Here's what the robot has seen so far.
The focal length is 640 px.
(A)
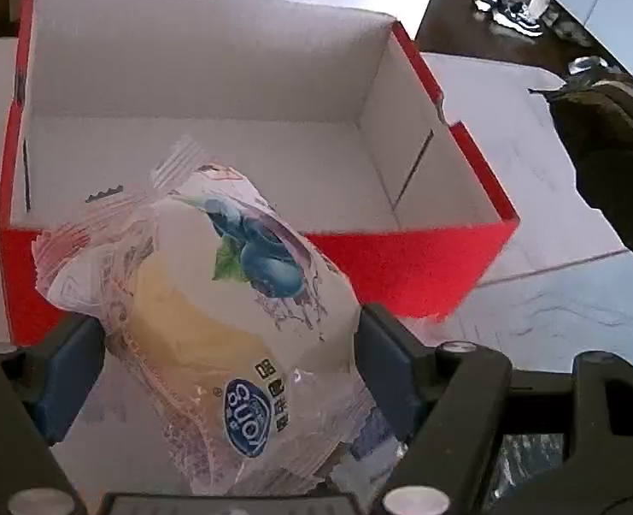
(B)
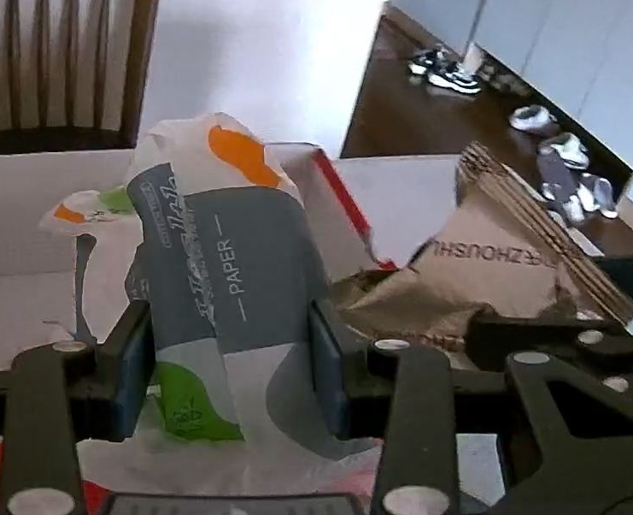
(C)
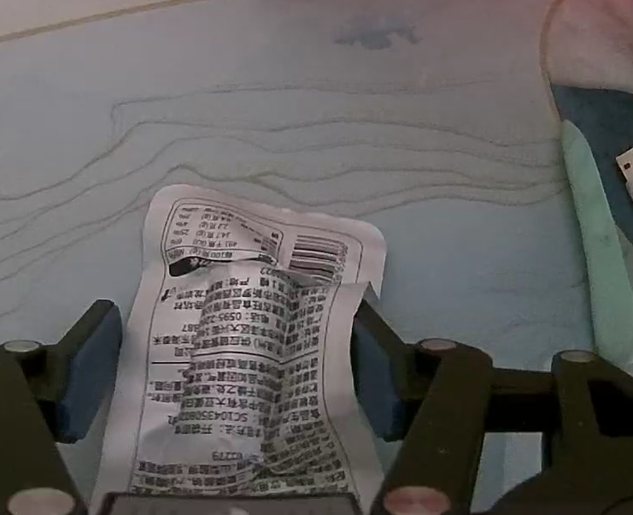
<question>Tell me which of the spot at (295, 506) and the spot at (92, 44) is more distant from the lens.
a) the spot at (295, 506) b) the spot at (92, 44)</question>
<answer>b) the spot at (92, 44)</answer>
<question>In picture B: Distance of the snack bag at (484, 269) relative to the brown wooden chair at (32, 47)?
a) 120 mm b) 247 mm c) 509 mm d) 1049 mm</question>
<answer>d) 1049 mm</answer>
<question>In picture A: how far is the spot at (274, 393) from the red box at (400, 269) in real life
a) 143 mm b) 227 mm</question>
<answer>b) 227 mm</answer>
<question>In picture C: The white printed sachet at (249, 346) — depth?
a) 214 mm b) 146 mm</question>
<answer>b) 146 mm</answer>
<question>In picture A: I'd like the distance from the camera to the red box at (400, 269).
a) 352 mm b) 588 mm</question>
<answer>a) 352 mm</answer>
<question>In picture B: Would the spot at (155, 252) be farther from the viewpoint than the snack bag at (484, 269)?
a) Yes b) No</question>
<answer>b) No</answer>
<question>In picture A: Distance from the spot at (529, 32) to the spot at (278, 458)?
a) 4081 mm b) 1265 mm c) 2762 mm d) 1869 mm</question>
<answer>c) 2762 mm</answer>
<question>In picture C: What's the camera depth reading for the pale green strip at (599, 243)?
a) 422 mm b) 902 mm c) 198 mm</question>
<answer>c) 198 mm</answer>
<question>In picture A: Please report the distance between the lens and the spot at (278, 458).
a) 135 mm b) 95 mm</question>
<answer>a) 135 mm</answer>
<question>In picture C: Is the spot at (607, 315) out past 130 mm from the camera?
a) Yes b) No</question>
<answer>a) Yes</answer>
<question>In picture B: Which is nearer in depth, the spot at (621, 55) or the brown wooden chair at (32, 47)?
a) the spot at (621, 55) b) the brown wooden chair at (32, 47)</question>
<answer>b) the brown wooden chair at (32, 47)</answer>
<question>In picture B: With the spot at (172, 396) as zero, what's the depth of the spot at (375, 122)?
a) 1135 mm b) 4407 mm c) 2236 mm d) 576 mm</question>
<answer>c) 2236 mm</answer>
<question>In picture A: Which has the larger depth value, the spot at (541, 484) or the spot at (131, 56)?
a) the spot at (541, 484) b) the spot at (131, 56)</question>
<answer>b) the spot at (131, 56)</answer>
